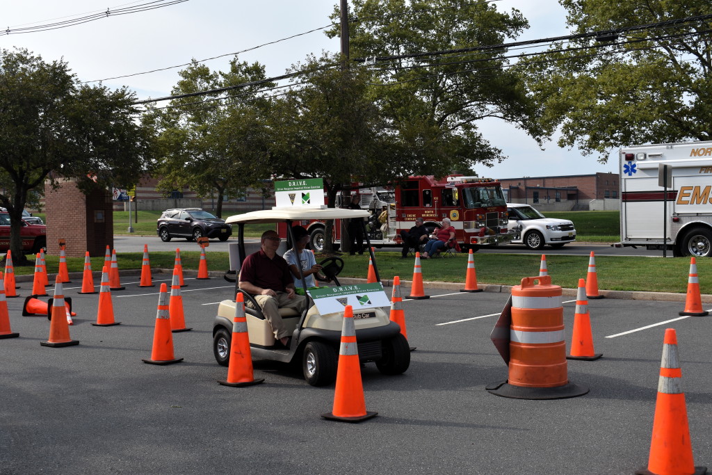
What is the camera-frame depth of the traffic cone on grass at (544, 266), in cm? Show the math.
Edges: (543, 253), (543, 276)
Physical span across the view: about 38.4 cm
Span in the image = 276 - 253 = 23 px
Focal length: about 770 px
Distance from the camera = focal length * physical span / span in the image = 770 * 38.4 / 23 = 1285.6 cm
